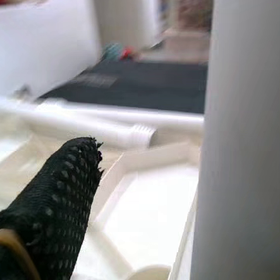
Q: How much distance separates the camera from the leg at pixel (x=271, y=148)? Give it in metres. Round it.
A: 0.06m.
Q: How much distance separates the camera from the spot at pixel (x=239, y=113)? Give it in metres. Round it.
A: 0.06m.
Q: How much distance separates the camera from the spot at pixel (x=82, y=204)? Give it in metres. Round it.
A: 0.08m.
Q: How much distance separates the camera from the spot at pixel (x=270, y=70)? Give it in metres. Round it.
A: 0.05m.
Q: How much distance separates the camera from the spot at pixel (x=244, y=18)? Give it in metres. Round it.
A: 0.05m.
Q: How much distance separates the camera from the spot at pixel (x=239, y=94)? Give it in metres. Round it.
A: 0.06m.
